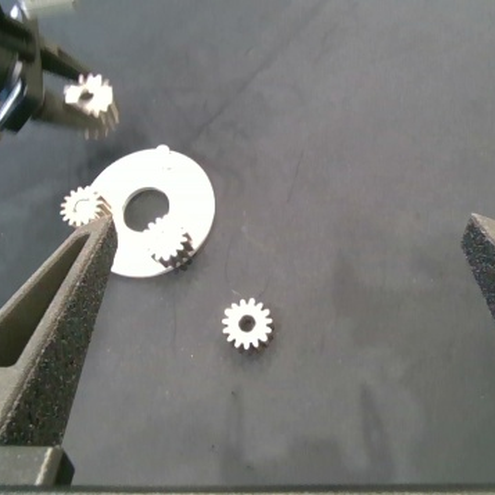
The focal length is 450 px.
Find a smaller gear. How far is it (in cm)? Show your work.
Location: (247, 320)
Edge pixels: (244, 299), (251, 350)
Size in the image = √((251 − 244)² + (350 − 299)²) = 51 px
Actual size ≈ 4.3 cm
Distance from the camera = focal length × actual size / size in the image = 450 × 4.3 / 51 = 37.9 cm
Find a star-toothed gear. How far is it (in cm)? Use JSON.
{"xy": [90, 96], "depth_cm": 43.3}
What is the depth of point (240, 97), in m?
0.49
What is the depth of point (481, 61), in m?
0.46
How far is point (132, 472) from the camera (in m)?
0.37
